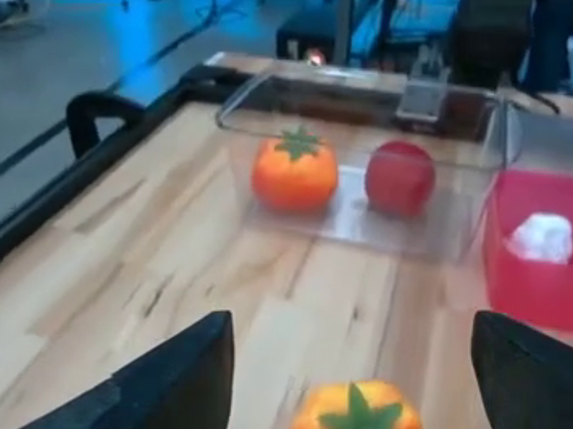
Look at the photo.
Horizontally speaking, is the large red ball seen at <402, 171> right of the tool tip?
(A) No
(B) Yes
(B) Yes
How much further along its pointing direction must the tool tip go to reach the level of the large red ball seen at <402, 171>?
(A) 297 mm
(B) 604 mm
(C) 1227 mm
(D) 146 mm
(A) 297 mm
